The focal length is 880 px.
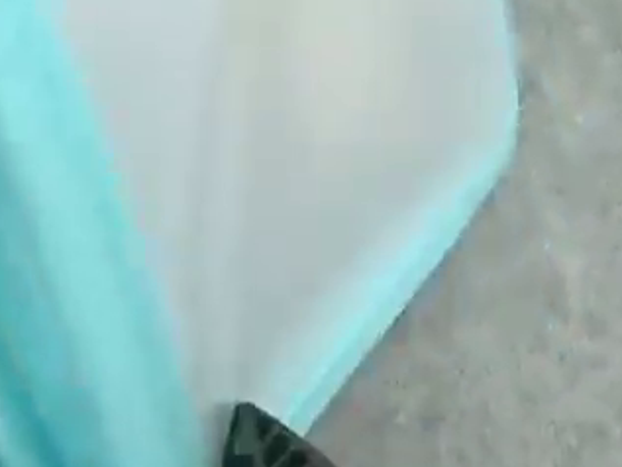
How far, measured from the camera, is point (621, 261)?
0.894 ft

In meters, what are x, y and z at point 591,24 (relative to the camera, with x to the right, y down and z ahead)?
(0.082, -0.061, 0.280)

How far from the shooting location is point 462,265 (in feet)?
0.799

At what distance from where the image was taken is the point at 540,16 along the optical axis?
0.885ft

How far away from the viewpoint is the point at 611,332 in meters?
0.267

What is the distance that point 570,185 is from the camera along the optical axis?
0.876 ft

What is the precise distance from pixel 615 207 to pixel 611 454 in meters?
0.072

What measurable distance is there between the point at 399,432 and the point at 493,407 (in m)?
0.031

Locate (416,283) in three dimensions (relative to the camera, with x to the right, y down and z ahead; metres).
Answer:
(0.027, 0.013, 0.232)

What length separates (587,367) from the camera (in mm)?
261

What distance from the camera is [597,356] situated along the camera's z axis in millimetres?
263

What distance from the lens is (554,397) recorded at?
0.253 meters

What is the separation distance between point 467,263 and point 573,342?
0.042m

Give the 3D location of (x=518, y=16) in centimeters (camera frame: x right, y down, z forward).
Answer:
(5.8, -6.1, 26.5)

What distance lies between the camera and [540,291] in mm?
256
